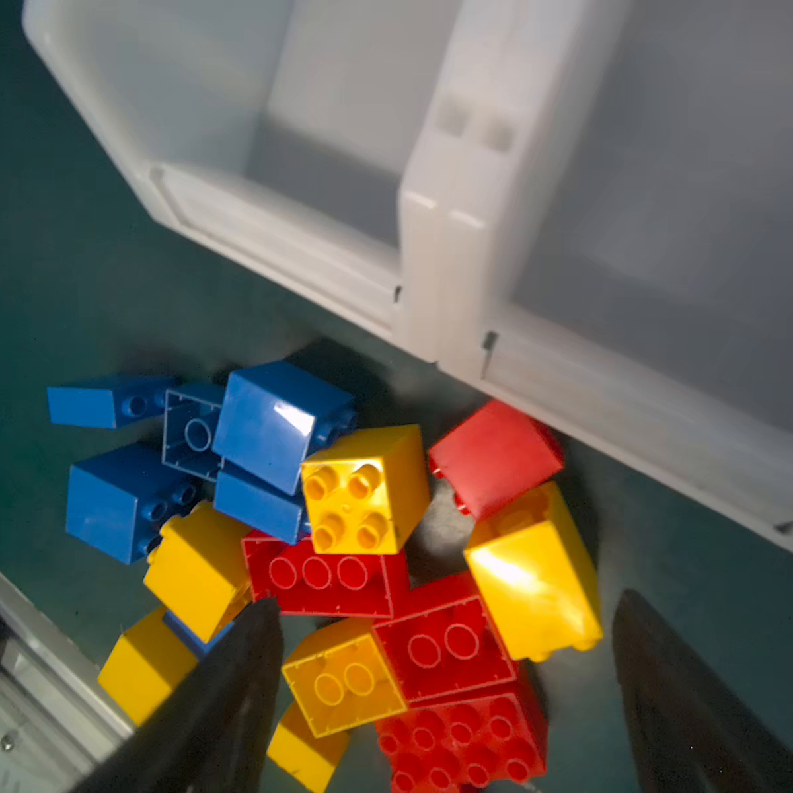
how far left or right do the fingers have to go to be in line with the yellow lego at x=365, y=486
2.2 cm left

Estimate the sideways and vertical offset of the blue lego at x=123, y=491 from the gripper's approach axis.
13.4 cm left / 4.3 cm down

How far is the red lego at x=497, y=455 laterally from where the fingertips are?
2.4 cm right

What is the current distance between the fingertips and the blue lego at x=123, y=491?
16.7 cm

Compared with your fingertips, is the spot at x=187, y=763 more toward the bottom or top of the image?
bottom

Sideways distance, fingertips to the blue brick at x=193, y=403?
10.6 cm left

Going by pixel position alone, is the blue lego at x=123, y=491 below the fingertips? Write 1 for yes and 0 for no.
0

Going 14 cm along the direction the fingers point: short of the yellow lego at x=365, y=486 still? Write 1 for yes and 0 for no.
0

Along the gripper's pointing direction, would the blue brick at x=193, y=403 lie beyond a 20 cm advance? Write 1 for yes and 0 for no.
0

